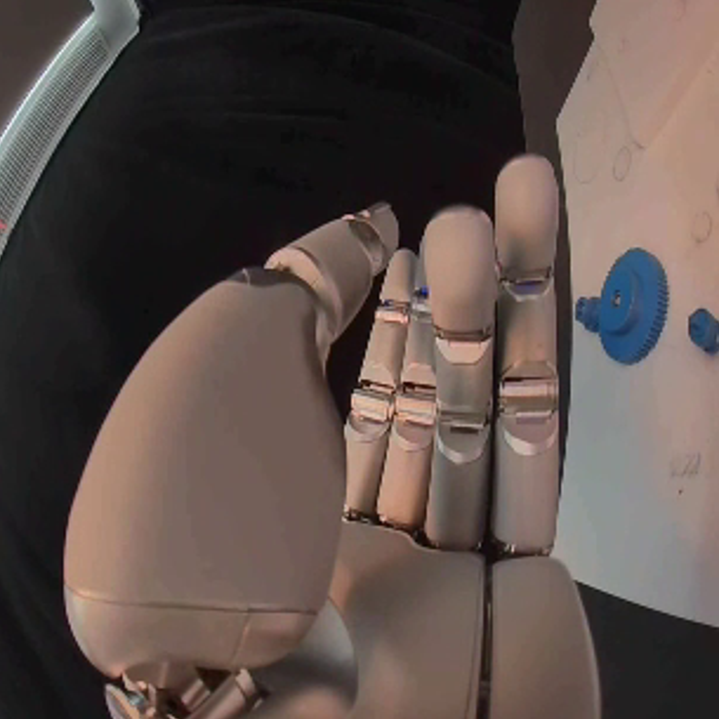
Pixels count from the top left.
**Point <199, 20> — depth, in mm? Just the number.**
840

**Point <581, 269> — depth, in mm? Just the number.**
269

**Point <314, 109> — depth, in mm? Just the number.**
705

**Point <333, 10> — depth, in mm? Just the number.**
776

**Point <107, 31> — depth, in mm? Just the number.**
778

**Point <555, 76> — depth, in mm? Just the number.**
340

